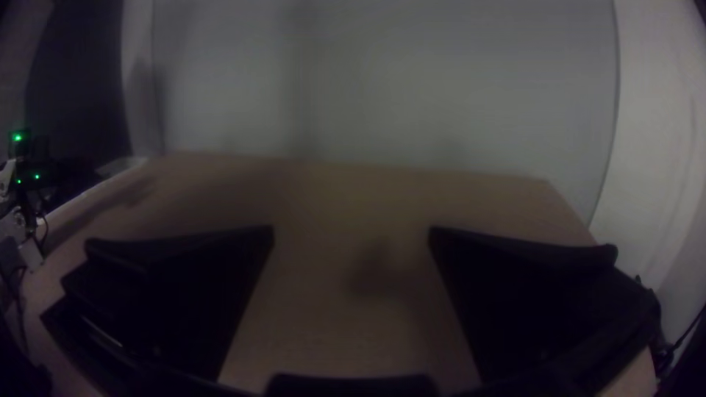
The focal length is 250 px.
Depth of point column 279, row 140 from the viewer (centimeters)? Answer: 78.9 cm.
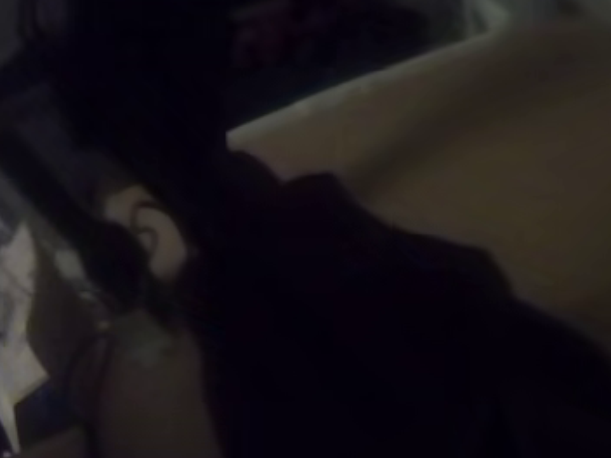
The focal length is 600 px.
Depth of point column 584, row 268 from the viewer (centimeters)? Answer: 50.0 cm.
